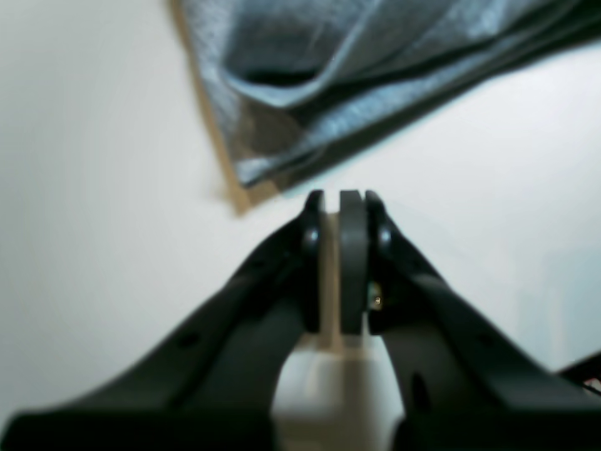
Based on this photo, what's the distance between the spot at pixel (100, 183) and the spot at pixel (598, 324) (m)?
0.207 meters
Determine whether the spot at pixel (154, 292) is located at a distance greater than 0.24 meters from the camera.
no
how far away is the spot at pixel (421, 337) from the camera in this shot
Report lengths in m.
0.071 meters
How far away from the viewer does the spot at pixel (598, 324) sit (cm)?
10.2 centimeters
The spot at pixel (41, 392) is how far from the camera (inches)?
7.3 inches
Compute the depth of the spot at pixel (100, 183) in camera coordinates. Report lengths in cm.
16.7 centimeters
